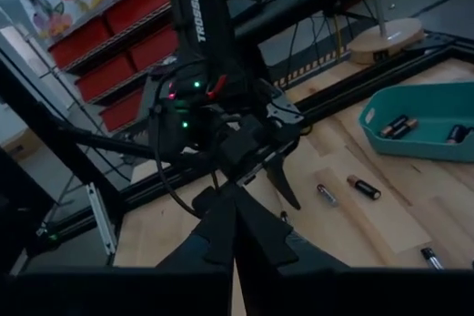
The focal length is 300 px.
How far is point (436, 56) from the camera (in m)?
0.534
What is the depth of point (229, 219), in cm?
8.2
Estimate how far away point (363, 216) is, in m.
0.385
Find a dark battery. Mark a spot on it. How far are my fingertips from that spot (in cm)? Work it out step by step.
Where the fingertips would meet: at (229, 204), depth ≈ 10.9 cm
Dark battery: at (357, 183), depth ≈ 41.4 cm
Ahead = object depth − fingertip depth = 41.4 − 10.9 = 30.5 cm
Right of the fingertips ≈ 21.0 cm
Down from the fingertips ≈ 2.3 cm
Total distance = √(ahead² + right² + down²) = √(30.5² + 21.0² + 2.3²) = 37.1 cm
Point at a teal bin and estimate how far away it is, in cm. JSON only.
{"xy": [444, 105], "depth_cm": 42.2}
